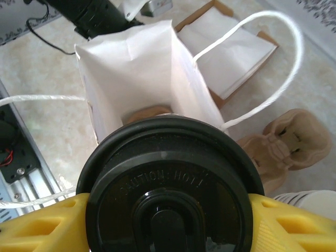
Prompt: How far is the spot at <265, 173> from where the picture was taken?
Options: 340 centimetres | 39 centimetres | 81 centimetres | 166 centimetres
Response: 39 centimetres

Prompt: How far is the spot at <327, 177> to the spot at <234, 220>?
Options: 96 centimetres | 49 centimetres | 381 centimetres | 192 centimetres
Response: 49 centimetres

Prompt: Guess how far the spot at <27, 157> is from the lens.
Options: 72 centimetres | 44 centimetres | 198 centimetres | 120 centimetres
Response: 44 centimetres

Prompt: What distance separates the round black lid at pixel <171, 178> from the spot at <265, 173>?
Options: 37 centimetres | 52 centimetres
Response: 37 centimetres

